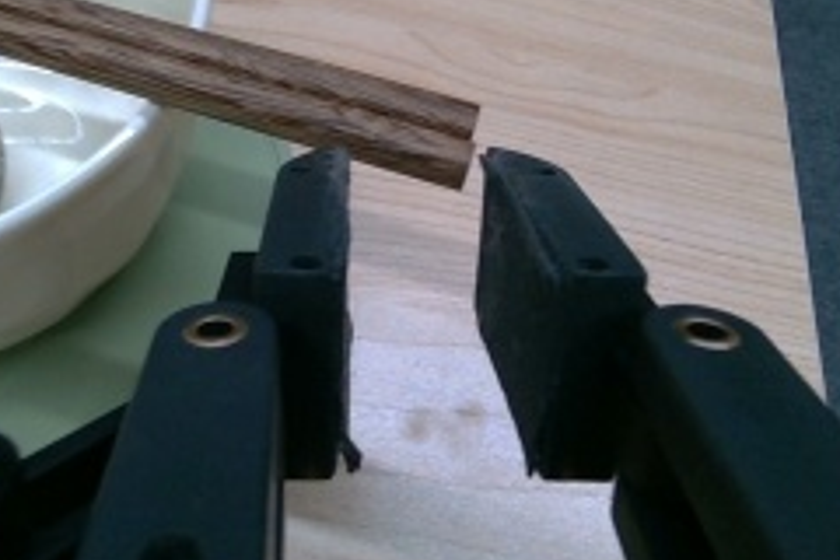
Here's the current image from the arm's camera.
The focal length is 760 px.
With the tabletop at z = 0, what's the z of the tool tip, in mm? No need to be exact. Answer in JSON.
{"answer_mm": 66}

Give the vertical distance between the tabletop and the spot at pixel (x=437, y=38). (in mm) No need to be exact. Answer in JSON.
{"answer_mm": 0}

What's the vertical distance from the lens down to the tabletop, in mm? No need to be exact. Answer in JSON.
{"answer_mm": 158}

